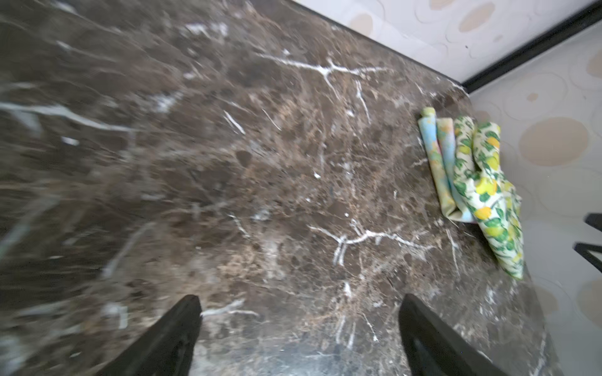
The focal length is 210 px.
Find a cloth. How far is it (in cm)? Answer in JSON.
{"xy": [492, 200], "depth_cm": 30.8}
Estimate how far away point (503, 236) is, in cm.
33.1
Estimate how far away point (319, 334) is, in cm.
20.0
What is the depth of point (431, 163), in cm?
36.7
